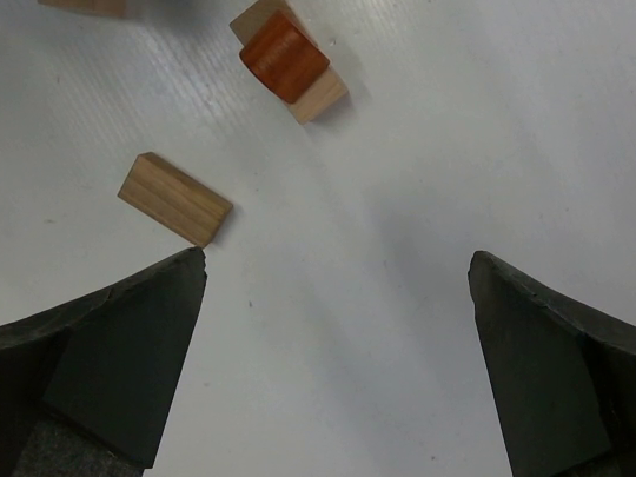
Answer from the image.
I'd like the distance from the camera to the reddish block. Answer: 21.6 centimetres, roughly.
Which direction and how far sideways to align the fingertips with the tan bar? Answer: Looks like 9.7 centimetres left.
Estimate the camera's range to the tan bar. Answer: Looks like 26.7 centimetres.
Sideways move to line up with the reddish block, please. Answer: Roughly 2.7 centimetres left for the reddish block.
